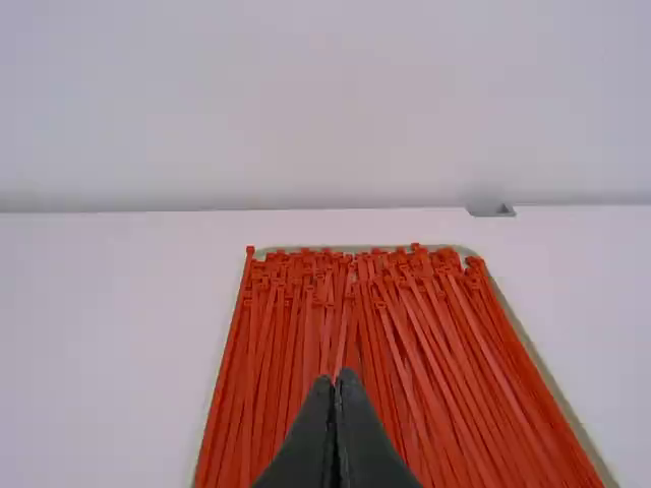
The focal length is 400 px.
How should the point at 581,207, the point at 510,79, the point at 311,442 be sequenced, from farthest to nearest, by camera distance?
the point at 581,207 → the point at 510,79 → the point at 311,442

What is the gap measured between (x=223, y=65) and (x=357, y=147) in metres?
0.20

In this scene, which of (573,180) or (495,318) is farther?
(573,180)

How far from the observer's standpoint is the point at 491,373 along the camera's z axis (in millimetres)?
313

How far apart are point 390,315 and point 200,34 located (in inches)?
15.25

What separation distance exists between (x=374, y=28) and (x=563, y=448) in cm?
45.7

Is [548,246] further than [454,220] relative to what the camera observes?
No

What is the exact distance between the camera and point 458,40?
479 millimetres

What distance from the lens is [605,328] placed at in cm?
36.8

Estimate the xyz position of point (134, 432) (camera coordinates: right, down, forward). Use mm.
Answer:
(-139, 129, 275)

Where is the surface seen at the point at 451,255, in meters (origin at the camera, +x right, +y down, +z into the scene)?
(0.131, 0.009, 0.446)

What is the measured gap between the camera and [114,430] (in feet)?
0.90

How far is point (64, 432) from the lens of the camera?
0.27 m

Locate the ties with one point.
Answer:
(387, 345)

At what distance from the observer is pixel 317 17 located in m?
0.46

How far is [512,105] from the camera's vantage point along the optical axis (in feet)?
1.72

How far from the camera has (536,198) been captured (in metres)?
0.60

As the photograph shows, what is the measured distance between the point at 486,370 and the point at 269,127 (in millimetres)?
389
